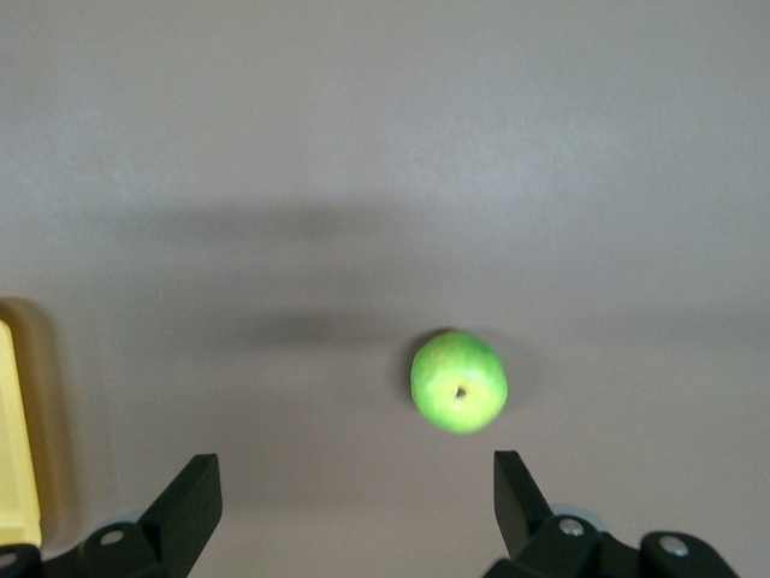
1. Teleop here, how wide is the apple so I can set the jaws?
Something like 7 cm.
